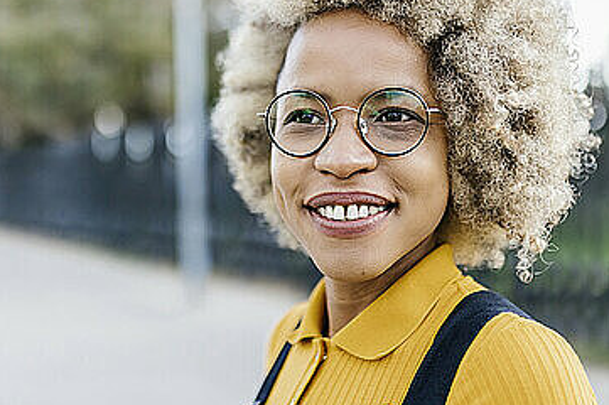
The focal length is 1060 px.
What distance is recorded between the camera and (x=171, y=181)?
15398mm

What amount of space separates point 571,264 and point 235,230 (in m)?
6.27

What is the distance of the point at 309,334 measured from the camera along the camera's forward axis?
1.71 metres

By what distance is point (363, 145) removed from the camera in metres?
1.52

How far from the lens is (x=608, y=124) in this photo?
24.4 feet

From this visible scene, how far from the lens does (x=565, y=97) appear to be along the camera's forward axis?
5.39ft

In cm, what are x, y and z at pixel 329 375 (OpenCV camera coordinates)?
(4, 26, 158)

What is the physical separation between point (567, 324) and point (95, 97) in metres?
16.6

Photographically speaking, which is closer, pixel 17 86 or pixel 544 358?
pixel 544 358

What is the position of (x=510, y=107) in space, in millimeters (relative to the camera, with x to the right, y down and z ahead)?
(310, -144, 1597)

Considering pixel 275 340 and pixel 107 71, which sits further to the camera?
pixel 107 71

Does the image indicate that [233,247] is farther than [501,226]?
Yes

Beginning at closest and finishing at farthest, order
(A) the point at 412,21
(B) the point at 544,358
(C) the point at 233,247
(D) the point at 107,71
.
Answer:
1. (B) the point at 544,358
2. (A) the point at 412,21
3. (C) the point at 233,247
4. (D) the point at 107,71

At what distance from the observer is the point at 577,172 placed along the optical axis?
192cm

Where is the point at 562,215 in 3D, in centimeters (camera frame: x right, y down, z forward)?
(43, 2, 177)

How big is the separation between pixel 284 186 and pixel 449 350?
0.38 m

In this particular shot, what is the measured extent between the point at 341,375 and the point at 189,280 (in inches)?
390

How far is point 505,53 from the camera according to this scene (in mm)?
1576

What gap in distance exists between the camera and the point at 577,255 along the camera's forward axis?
7641mm

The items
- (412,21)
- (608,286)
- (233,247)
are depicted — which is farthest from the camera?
(233,247)

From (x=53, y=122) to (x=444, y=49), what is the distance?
24.0 metres

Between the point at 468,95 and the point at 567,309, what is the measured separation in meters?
6.46

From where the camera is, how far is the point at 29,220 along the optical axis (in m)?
23.5
